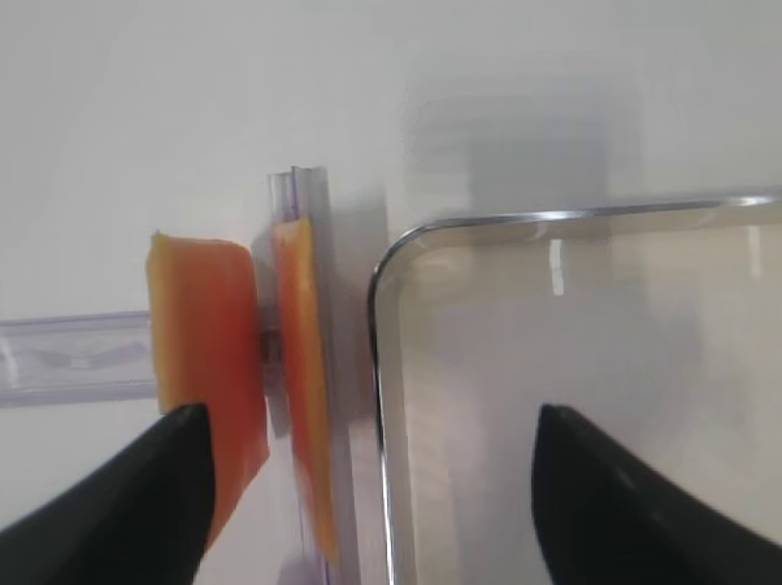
Is the tool tip left of the tray @ (573, 391)? Answer yes or no.

yes

The outer cheese slice @ (204, 350) is on the left or the right of the end effector?

left

What forward advance puts the fingertips level with the tray @ (573, 391)? Measure in inches.

4.4 inches

